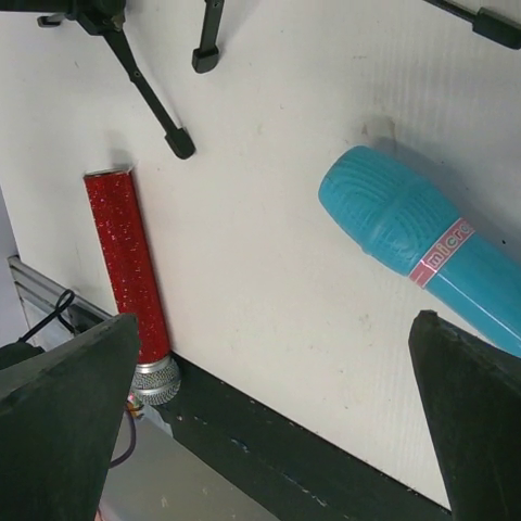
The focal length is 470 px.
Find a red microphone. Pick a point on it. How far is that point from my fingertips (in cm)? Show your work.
Where the fingertips would meet: pixel (274, 321), depth ≈ 14.9 cm
Red microphone: pixel (110, 185), depth ≈ 39.7 cm
Forward = object depth − fingertip depth = 39.7 − 14.9 = 24.8 cm
Right of the fingertips ≈ -14.2 cm
Down from the fingertips ≈ -8.5 cm
Total distance = √(forward² + right² + down²) = √(24.8² + (-14.2)² + (-8.5)²) = 29.8 cm
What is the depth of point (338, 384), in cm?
33.1
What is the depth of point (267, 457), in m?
0.425
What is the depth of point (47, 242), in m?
0.612
